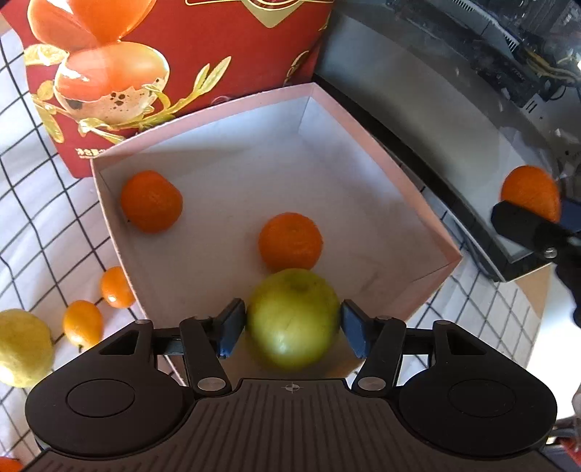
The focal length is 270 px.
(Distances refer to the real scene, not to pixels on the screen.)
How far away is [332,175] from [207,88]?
143 mm

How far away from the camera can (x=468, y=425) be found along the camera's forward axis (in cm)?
3.9

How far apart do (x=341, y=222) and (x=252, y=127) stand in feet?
0.37

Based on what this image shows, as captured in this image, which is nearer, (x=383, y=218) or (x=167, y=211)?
(x=167, y=211)

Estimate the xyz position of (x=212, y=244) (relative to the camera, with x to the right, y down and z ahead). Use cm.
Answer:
(-6.0, 0.4, 20.3)

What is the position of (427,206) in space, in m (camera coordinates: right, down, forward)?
(0.101, -0.025, 0.182)

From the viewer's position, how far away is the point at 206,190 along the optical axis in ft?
0.72

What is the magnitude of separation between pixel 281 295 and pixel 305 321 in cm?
1.7

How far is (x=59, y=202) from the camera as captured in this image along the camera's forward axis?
184 millimetres

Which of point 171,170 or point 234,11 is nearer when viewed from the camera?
point 234,11

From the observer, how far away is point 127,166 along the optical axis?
0.527 ft

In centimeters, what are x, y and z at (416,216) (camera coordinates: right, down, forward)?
(9.8, -1.8, 19.6)

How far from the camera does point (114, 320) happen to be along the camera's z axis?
0.541 ft

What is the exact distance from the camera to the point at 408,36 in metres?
0.19

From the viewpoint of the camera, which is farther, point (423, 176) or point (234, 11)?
point (423, 176)

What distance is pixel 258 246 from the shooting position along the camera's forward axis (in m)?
0.21

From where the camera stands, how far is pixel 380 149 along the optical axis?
0.20 m

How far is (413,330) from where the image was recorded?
0.302ft

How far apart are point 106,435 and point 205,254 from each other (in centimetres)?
16.9

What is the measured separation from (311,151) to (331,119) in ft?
0.16

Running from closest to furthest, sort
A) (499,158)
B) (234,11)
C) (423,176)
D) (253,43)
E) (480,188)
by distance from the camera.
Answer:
(234,11) < (253,43) < (499,158) < (480,188) < (423,176)

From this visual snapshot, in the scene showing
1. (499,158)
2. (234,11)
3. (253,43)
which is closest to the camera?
(234,11)

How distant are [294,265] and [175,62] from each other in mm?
158
